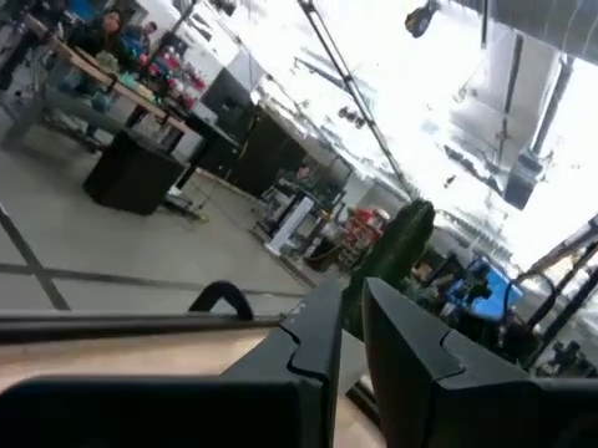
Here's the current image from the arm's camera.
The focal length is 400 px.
Out of the spot at (385,315) and the spot at (420,40), closest to the camera is the spot at (385,315).
Out of the spot at (84,111) and the spot at (254,360), closest to the camera is the spot at (254,360).
Out of the spot at (74,240) and the spot at (101,178), closest to the camera is the spot at (74,240).
The camera is separated from the spot at (426,188) by 4.5 metres.
